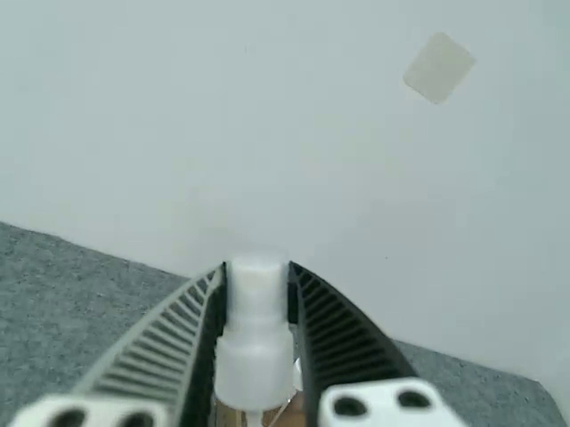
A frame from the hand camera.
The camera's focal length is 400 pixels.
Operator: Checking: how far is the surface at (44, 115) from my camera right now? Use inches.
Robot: I'd say 16.8 in.
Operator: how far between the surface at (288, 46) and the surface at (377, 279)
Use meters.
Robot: About 0.334 m apart.
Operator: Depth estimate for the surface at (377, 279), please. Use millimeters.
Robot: About 569 mm from the camera.
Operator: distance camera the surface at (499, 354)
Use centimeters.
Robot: Roughly 67.7 cm.
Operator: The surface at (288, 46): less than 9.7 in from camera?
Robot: no
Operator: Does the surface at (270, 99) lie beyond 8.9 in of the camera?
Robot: yes
